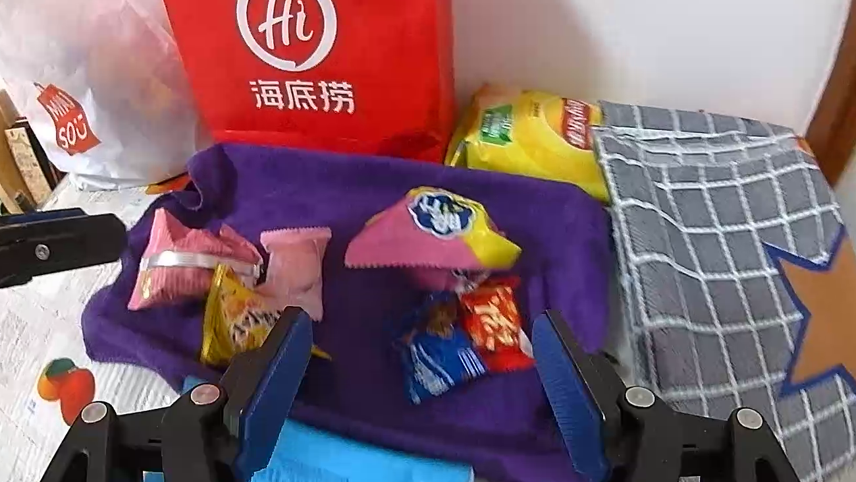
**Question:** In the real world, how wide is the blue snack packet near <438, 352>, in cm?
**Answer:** About 4.0 centimetres.

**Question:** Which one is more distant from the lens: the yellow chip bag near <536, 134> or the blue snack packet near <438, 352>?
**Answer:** The yellow chip bag.

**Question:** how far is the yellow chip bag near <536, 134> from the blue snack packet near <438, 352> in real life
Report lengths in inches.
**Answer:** About 7.9 inches.

